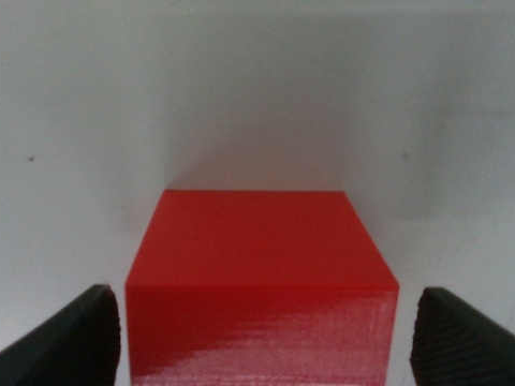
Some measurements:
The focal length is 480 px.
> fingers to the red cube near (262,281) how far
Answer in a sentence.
The separation between the fingertips and the red cube near (262,281) measures 25 millimeters.
